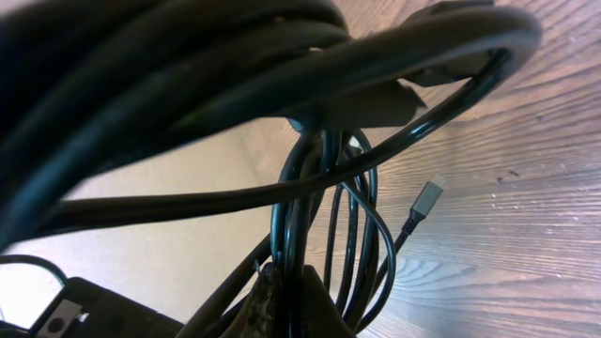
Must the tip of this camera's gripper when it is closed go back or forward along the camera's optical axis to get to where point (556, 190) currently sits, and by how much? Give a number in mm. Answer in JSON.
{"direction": "forward", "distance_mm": 139}

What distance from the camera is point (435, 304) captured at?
419 mm

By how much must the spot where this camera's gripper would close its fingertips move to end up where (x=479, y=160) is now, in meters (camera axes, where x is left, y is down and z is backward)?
(-0.167, -0.042, -0.185)

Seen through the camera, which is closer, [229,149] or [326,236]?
[326,236]

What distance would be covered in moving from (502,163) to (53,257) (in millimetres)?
926

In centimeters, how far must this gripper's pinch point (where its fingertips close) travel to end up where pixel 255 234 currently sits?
84.4

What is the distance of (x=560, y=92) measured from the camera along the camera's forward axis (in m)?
0.208

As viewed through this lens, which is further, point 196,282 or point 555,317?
point 196,282

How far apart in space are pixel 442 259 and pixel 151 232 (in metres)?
0.729

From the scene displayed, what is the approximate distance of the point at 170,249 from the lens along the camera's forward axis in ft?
2.713

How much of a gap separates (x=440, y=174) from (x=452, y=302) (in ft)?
0.600

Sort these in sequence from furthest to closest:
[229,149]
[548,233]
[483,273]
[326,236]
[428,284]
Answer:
[229,149] → [326,236] → [428,284] → [483,273] → [548,233]

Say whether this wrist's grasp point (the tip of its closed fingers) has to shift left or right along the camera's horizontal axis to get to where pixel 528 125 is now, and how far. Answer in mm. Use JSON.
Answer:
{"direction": "right", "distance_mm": 178}

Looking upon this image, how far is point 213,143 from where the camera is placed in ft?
3.020

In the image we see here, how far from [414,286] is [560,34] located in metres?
0.359

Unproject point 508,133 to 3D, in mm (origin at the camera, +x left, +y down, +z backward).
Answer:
(-172, -28, -248)

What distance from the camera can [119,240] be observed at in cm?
78.7

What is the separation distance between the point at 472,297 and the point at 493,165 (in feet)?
0.576

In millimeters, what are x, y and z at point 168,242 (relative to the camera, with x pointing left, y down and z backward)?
(353, 205, -828)

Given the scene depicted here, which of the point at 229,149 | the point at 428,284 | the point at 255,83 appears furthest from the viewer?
the point at 229,149

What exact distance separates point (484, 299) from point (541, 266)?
0.094m

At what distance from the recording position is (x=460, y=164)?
0.979 feet

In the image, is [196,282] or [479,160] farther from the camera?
[196,282]

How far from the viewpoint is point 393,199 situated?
409 mm

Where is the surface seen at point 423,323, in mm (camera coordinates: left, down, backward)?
(-191, 237, -460)

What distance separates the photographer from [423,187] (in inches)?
13.87

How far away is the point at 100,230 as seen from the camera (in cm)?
77.6
